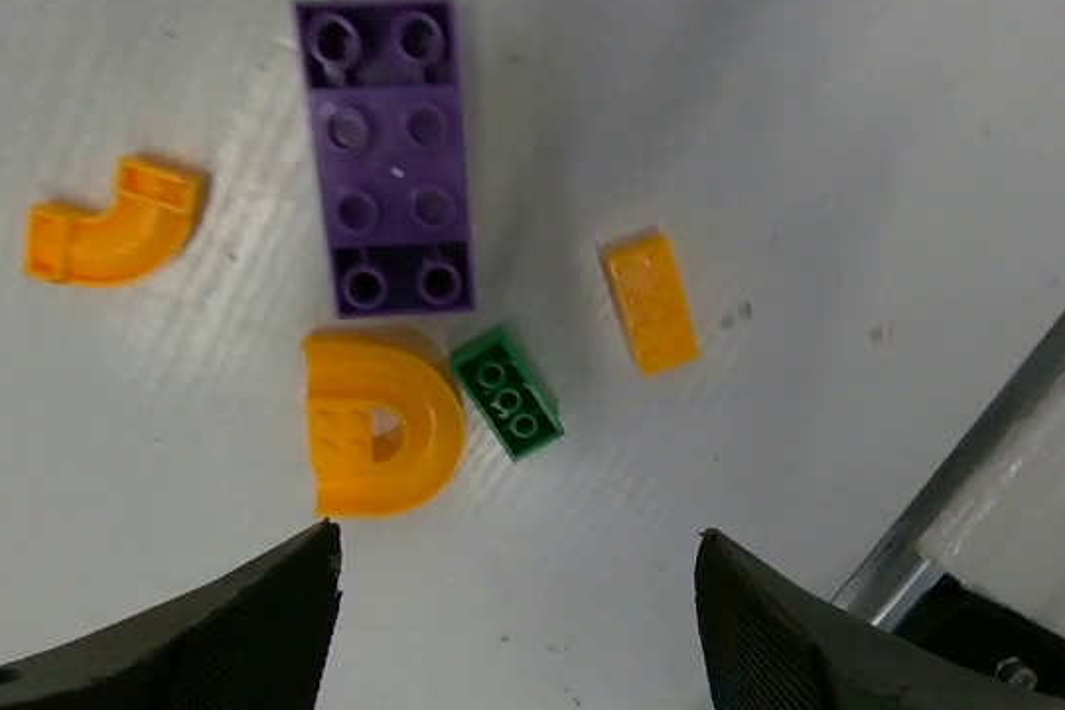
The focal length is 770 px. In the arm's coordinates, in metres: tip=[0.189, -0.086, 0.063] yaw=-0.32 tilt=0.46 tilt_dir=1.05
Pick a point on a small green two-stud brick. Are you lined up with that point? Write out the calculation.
Small green two-stud brick: at (509, 391)
Going straight down, the gripper lands at: (503, 430)
Offset right in the image ≈ 0.002 m
Offset up in the image ≈ 0.009 m
Image right, in the arm's axes = (cos(yaw), sin(yaw)) = (cos(-0.32), sin(-0.32)) = (0.949, -0.315)
Image up, in the arm's axes = (-sin(yaw), cos(yaw)) = (0.315, 0.949)
Move = offset right · image right + offset up · image up = 0.002 · (0.949, -0.315) + 0.009 · (0.315, 0.949) = (0.005, 0.008) m
Goal = tip + move = (0.189, -0.086) + (0.005, 0.008) = (0.194, -0.078) m
Distance to move = √(0.005² + 0.008²) = 0.009 m
Lined up (within 0.02 m)? 0.009 < 0.02, so yes
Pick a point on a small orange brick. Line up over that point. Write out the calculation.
Small orange brick: at (649, 302)
Going straight down, the gripper lands at: (503, 430)
Offset right in the image ≈ 0.037 m
Offset up in the image ≈ 0.032 m
Image right, in the arm's axes = (cos(yaw), sin(yaw)) = (cos(-0.32), sin(-0.32)) = (0.949, -0.315)
Image up, in the arm's axes = (-sin(yaw), cos(yaw)) = (0.315, 0.949)
Move = offset right · image right + offset up · image up = 0.037 · (0.949, -0.315) + 0.032 · (0.315, 0.949) = (0.045, 0.019) m
Goal = tip + move = (0.189, -0.086) + (0.045, 0.019) = (0.234, -0.067) m
Distance to move = √(0.045² + 0.019²) = 0.049 m
Lined up already (within 0.02 m)? 0.049 ≥ 0.02, so no
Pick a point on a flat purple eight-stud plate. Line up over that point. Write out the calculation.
Flat purple eight-stud plate: at (387, 154)
Going straight down, the gripper lands at: (503, 430)
Offset right in the image ≈ -0.024 m
Offset up in the image ≈ 0.068 m
Image right, in the arm's axes = (cos(yaw), sin(yaw)) = (cos(-0.32), sin(-0.32)) = (0.949, -0.315)
Image up, in the arm's axes = (-sin(yaw), cos(yaw)) = (0.315, 0.949)
Move = offset right · image right + offset up · image up = -0.024 · (0.949, -0.315) + 0.068 · (0.315, 0.949) = (-0.001, 0.072) m
Goal = tip + move = (0.189, -0.086) + (-0.001, 0.072) = (0.188, -0.014) m
Distance to move = √((-0.001)² + 0.072²) = 0.072 m
Lined up already (within 0.02 m)? 0.072 ≥ 0.02, so no
